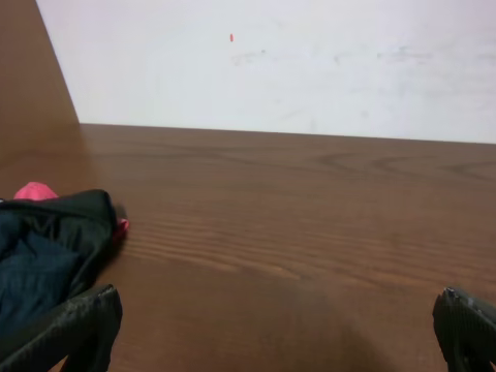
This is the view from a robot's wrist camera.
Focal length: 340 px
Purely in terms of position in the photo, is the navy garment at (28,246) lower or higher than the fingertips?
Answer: Higher
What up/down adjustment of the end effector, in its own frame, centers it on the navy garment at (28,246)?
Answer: 4.8 inches down
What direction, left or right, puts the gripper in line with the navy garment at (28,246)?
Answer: Left
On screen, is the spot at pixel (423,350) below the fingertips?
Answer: Yes
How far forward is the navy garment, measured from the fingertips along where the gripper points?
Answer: About 7.6 inches
